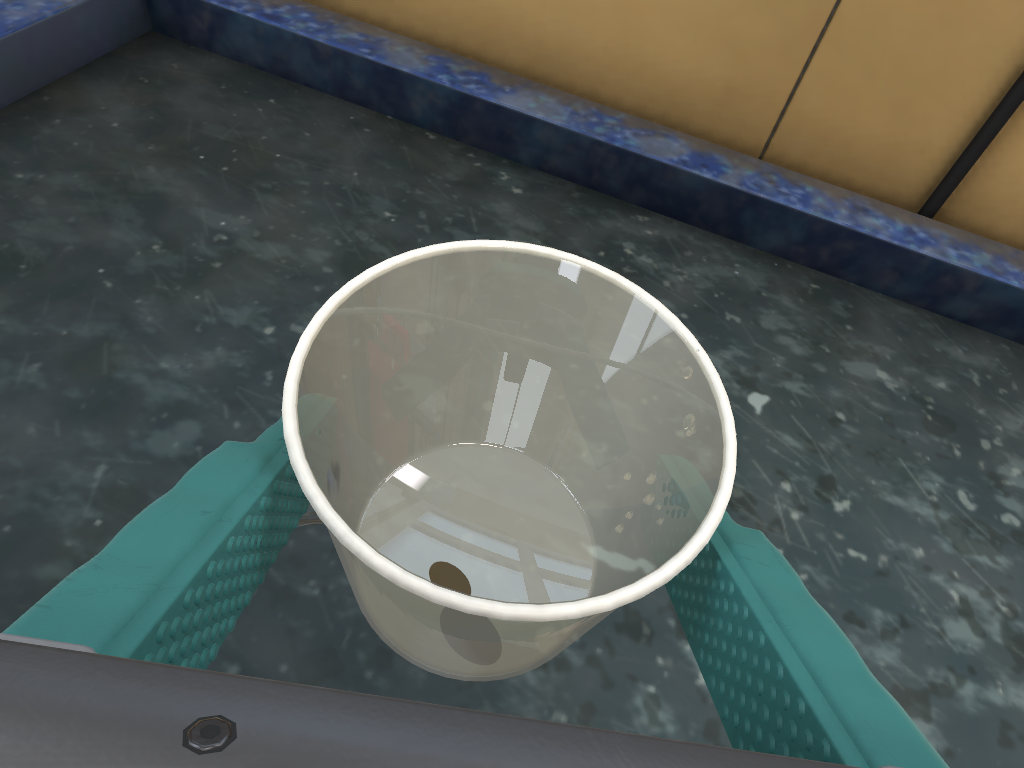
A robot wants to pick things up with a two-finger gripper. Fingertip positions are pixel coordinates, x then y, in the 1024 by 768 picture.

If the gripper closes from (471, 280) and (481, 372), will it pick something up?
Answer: Yes

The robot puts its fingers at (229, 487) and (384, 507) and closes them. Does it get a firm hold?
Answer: Yes

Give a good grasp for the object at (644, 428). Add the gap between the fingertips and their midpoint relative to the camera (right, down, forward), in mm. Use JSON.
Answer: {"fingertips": [[580, 449], [752, 467]], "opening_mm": 50, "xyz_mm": [43, 21, 193]}

